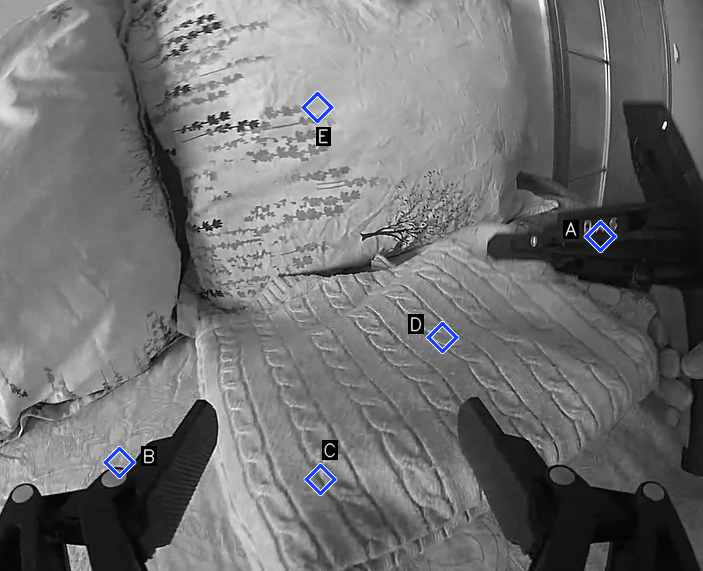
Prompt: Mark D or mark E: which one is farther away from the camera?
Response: It would be mark E.

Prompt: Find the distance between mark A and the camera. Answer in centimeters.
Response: I'd say 14.6 cm.

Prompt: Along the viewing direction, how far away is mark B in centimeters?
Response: That's 19.2 cm.

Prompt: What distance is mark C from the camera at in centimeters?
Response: I'd say 13.1 cm.

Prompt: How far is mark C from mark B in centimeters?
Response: Just about 17.1 cm.

